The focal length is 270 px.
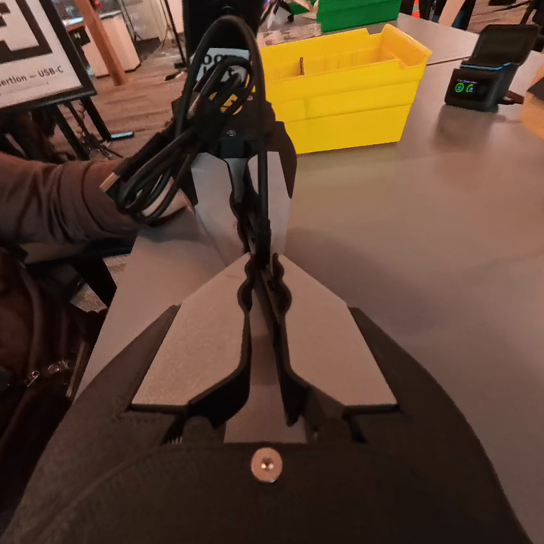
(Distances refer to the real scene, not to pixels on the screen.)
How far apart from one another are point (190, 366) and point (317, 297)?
0.167ft

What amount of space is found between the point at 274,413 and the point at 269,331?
62 mm

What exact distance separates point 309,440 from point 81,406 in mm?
147

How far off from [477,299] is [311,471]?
23.5 cm

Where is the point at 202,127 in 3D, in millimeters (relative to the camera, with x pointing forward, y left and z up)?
(168, 44, 89)

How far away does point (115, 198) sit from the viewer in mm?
133

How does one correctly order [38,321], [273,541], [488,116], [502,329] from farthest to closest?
[488,116], [38,321], [502,329], [273,541]

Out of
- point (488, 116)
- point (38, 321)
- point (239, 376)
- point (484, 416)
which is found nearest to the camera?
point (239, 376)

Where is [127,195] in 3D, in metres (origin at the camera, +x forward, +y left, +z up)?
(0.131, 0.072, 0.037)

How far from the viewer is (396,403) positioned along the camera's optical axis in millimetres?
65

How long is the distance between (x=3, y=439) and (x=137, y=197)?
0.28 meters

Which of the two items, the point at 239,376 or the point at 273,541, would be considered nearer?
the point at 273,541

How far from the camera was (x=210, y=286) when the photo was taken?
0.11 meters

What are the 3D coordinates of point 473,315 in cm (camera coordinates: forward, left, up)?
(21.2, -15.6, -3.4)

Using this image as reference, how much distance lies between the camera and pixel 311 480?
0.153 ft

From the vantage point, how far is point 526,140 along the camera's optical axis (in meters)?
0.37

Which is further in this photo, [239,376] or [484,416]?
[484,416]

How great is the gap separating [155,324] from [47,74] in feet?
2.78

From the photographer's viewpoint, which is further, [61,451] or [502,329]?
[502,329]

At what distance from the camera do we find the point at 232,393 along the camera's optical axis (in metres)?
0.07

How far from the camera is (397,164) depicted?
37.0 centimetres

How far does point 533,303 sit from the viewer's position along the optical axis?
0.698 feet

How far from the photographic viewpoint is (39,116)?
184.7 cm
